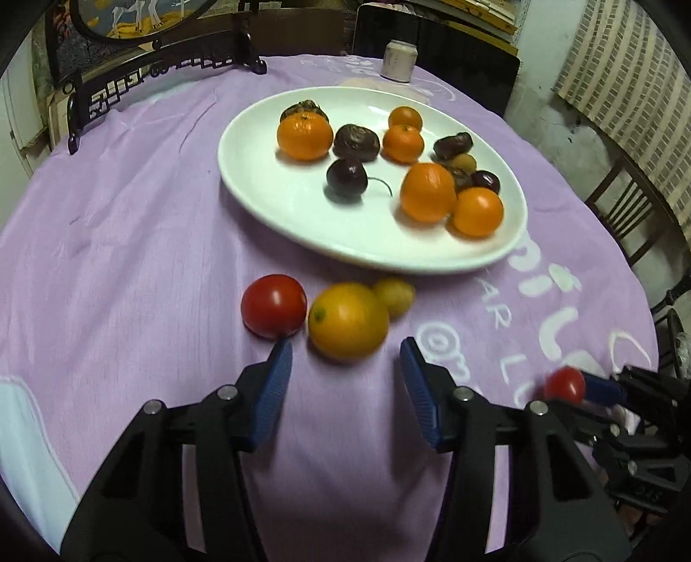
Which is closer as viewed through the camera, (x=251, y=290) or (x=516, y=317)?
(x=251, y=290)

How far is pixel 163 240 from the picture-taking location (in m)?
0.144

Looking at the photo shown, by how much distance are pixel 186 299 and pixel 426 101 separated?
0.432m

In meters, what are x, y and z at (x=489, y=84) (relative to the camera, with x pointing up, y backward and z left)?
(1.039, -1.015, -0.785)

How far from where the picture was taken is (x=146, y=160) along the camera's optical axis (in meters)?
0.185

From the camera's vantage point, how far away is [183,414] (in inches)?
2.58

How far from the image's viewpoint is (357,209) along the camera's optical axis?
17.9cm

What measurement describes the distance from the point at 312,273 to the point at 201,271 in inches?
2.58

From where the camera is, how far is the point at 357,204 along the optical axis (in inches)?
7.14

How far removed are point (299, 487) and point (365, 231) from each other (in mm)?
148

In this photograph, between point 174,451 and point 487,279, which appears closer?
point 174,451

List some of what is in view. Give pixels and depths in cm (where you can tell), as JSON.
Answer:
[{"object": "wooden chair", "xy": [626, 212]}, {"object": "red tomato", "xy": [273, 304], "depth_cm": 11.1}, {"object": "small yellowish fruit", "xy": [394, 295], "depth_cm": 12.8}, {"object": "yellow-orange fruit", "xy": [347, 321], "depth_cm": 10.6}, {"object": "small can", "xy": [399, 60], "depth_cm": 38.7}, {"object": "white oval plate", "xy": [276, 207]}]

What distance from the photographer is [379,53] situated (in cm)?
84.6

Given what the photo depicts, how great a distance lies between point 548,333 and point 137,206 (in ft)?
1.072

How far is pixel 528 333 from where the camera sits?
0.150m

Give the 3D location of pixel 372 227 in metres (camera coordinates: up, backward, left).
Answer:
(0.031, -0.171, -0.018)

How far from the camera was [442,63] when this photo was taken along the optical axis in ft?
2.975
